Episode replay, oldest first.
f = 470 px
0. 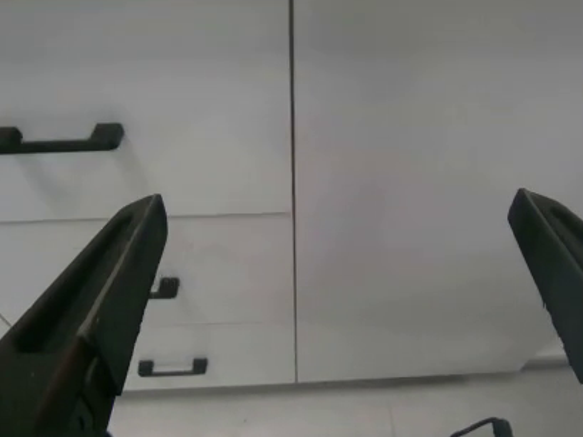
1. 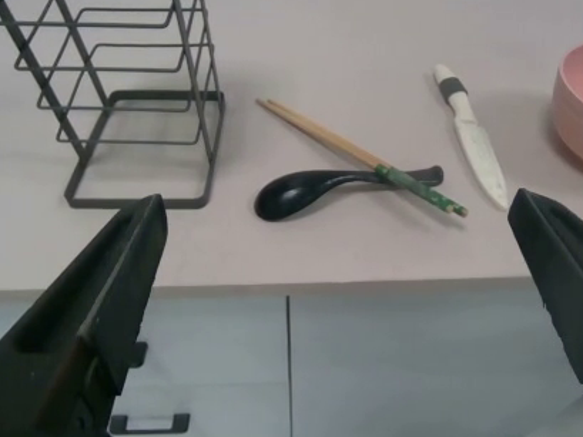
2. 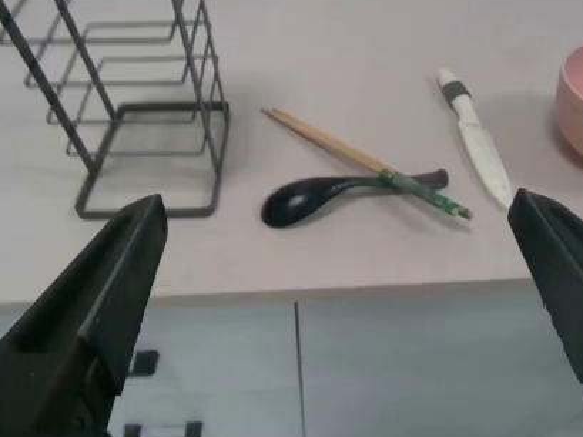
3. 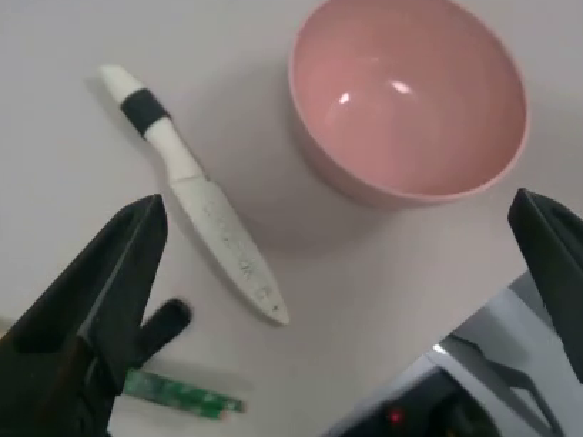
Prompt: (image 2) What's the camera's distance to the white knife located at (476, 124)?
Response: about 0.448 m

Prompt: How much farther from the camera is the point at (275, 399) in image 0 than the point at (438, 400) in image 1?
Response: 0.249 m

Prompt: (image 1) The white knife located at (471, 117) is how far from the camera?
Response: about 0.450 m

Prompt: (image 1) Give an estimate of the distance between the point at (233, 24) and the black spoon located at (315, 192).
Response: about 0.331 m

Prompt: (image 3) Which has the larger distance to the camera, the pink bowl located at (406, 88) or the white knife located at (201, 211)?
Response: the pink bowl

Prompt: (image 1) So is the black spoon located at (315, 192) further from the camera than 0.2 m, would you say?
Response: yes

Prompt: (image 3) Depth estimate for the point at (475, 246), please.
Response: about 0.328 m

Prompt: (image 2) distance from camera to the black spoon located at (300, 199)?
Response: about 0.364 m

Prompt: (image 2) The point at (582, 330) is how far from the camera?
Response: about 0.092 m

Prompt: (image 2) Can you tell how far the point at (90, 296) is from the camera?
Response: about 0.090 m

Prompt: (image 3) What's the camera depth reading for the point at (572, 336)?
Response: about 0.097 m

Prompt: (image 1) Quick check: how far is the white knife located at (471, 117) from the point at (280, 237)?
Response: about 0.233 m

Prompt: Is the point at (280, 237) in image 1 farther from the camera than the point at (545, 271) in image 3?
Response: yes

